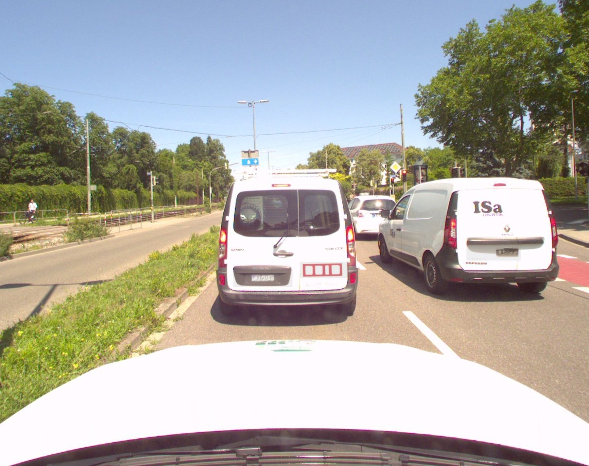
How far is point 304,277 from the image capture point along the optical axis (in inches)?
180

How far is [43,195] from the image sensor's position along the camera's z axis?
3368 cm

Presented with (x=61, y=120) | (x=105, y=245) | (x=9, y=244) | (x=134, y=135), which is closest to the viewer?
(x=9, y=244)

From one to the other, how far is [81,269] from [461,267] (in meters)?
7.97

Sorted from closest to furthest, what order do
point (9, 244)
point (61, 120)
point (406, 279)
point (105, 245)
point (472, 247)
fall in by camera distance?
point (472, 247) → point (406, 279) → point (9, 244) → point (105, 245) → point (61, 120)

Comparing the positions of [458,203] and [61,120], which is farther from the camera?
[61,120]

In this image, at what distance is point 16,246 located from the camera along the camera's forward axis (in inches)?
466

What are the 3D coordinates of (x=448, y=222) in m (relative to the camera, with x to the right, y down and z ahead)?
(2.14, -0.16, 5.48)

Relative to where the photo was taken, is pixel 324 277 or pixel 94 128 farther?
pixel 94 128

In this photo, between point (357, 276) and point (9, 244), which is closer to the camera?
point (357, 276)

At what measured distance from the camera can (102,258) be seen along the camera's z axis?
10.4 m

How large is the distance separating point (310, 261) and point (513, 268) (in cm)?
300

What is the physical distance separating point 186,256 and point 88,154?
130ft

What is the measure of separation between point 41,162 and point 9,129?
34.7 ft

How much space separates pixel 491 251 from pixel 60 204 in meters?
40.4

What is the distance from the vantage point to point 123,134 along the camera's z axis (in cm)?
6411

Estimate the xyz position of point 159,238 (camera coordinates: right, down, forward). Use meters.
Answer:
(-5.57, 0.19, 15.57)

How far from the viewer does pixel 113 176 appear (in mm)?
52516

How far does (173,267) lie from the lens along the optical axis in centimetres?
698

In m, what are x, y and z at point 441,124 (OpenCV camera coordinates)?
(15.71, -11.48, 40.81)

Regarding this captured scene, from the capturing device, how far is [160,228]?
849 inches

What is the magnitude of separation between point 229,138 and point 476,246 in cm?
2242

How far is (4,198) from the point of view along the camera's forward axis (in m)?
28.7
